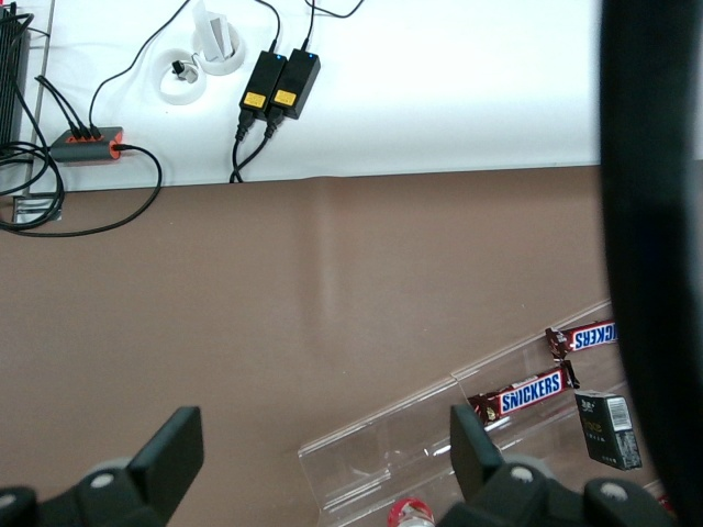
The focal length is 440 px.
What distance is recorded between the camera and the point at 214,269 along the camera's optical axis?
2.033 feet

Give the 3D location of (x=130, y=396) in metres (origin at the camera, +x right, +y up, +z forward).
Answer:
(-0.299, -0.179, 0.575)

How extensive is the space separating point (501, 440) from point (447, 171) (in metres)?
0.40

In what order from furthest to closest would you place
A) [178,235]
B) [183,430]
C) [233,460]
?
[178,235] → [233,460] → [183,430]

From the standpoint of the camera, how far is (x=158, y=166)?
0.66 meters

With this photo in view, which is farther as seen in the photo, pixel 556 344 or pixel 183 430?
pixel 556 344

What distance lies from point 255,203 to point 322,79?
22.6cm

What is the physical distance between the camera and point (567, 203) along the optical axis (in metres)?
0.66

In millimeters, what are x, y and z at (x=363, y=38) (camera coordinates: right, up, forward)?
(8, 361, 713)

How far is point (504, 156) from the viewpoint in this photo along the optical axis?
0.69 m

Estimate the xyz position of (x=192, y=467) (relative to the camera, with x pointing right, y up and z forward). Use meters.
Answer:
(-0.049, -0.062, 0.131)

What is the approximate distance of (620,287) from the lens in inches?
22.66

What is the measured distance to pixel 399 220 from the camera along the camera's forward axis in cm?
65.1

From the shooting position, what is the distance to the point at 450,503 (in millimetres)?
524

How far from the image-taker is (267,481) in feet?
1.80

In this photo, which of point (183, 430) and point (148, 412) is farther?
point (148, 412)

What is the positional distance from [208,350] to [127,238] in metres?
0.21

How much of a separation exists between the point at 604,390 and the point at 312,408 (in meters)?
0.37

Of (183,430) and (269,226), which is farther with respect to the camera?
(269,226)

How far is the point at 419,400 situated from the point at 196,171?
46.9 centimetres

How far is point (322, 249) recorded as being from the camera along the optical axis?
0.63 metres

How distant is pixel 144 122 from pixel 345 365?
1.550ft

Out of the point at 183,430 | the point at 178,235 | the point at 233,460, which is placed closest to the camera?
the point at 183,430
